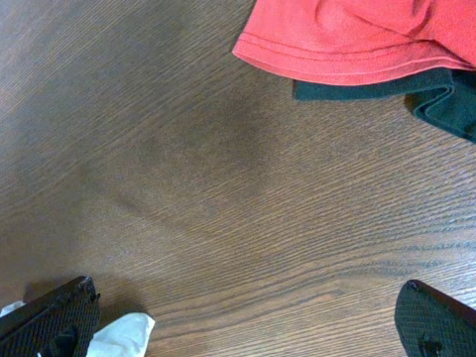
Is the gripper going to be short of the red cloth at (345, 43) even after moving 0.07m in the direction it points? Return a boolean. True
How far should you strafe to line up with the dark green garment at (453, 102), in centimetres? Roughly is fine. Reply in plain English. Compared with the fingertips, the dark green garment at (453, 102) sits off to the side by 12cm to the right.
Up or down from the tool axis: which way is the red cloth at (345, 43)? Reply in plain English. To aim directly at the red cloth at (345, 43), the end effector must shift, in its own frame, up.
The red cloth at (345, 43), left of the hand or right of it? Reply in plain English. Aligning the TCP with the red cloth at (345, 43) requires a shift to the right.
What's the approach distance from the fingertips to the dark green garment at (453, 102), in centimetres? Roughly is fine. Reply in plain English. Moving straight along its axis, the tool tip reaches the level of the dark green garment at (453, 102) after 12cm.
